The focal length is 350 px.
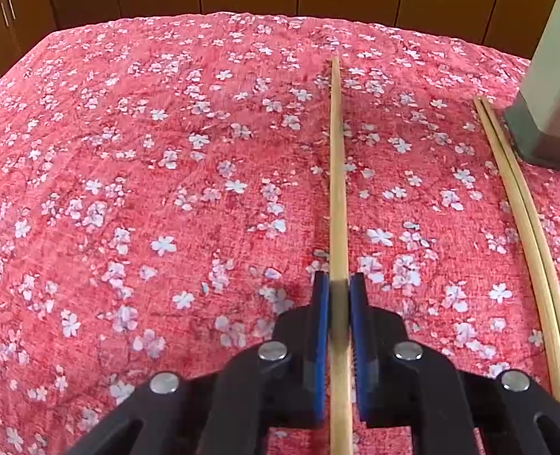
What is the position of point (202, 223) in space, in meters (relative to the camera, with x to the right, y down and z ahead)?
(-0.034, -0.002, 0.149)

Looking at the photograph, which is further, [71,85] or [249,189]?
[71,85]

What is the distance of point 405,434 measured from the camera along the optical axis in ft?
0.32

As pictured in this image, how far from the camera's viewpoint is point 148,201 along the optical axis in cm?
15.7

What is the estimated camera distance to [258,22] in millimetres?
267

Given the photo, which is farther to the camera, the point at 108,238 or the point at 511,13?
the point at 511,13

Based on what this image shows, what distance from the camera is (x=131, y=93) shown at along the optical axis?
0.21 m

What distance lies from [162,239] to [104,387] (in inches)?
2.65

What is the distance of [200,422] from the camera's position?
70 mm

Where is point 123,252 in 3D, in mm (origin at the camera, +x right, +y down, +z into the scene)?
(-69, 12, 142)

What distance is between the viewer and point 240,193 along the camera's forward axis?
0.521 feet

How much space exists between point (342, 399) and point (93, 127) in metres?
0.20

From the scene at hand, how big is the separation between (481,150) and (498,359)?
12.1cm

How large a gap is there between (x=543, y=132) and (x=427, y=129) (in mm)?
71

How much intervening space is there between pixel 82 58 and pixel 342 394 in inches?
12.49

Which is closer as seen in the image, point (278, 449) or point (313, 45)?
point (278, 449)

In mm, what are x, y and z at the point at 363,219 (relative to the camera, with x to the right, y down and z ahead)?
(36, -3, 149)

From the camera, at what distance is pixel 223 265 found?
0.14 metres

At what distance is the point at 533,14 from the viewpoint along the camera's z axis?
2.953 ft

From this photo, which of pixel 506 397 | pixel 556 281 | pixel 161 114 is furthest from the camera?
pixel 161 114

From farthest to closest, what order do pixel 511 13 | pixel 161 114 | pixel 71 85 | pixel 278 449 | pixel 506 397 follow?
pixel 511 13 → pixel 71 85 → pixel 161 114 → pixel 278 449 → pixel 506 397

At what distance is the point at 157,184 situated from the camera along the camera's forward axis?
163 millimetres

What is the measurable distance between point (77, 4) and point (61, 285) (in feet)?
5.23
